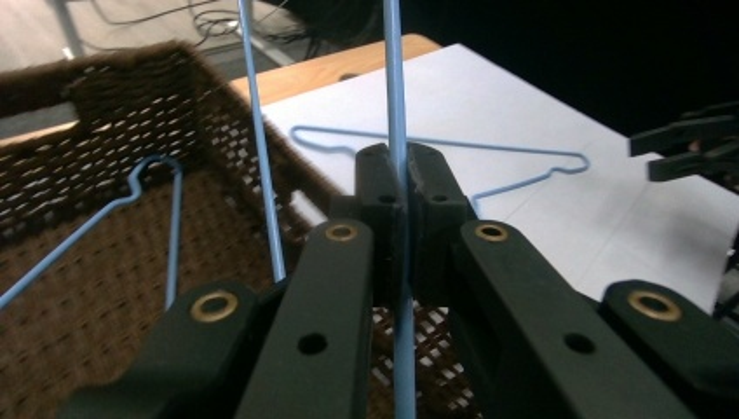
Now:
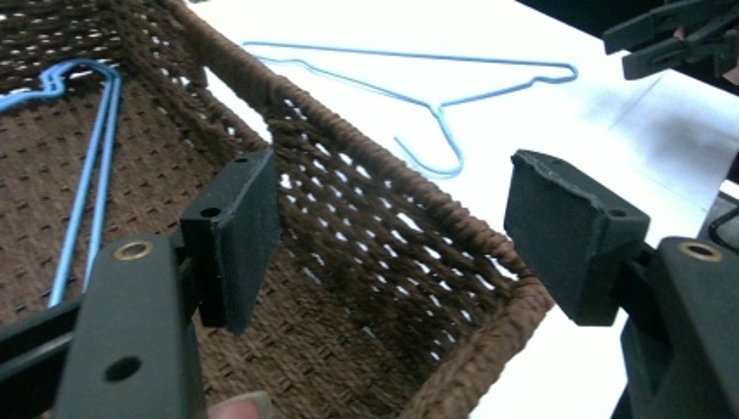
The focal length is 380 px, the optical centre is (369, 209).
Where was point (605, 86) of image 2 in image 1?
[614, 178]
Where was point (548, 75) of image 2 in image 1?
[563, 166]
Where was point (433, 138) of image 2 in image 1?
hidden
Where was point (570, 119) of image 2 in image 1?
[586, 213]
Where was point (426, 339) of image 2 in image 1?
out of view
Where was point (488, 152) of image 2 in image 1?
hidden
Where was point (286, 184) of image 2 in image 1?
hidden
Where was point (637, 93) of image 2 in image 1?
[640, 185]
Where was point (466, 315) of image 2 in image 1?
out of view
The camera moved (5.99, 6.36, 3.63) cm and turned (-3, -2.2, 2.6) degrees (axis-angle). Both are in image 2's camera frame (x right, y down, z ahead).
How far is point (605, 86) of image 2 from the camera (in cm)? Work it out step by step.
Match in image 1: (614, 178)
Lens distortion: small
Corrected for the turn = (614, 178) rotated by (3, 2.2, -2.6) degrees = (635, 145)
Disparity in y = 145 - 86 = 59 px
Pixels from centre = 145 - 209 = -64 px
Depth = (focal length × move down - pixels from centre × move ahead) / disparity = (380 × 6.36 - (-64) × 3.63) / 59 = (2416.8 - (-232.32)) / 59 = 2649.12 / 59 = 44.9 cm
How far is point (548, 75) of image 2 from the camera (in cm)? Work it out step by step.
Match in image 1: (563, 166)
Lens distortion: small
Corrected for the turn = (563, 166) rotated by (3, 2.2, -2.6) degrees = (581, 135)
Disparity in y = 135 - 75 = 60 px
Pixels from centre = 135 - 209 = -74 px
Depth = (focal length × move down - pixels from centre × move ahead) / disparity = (380 × 6.36 - (-74) × 3.63) / 60 = (2416.8 - (-268.62)) / 60 = 2685.42 / 60 = 44.8 cm
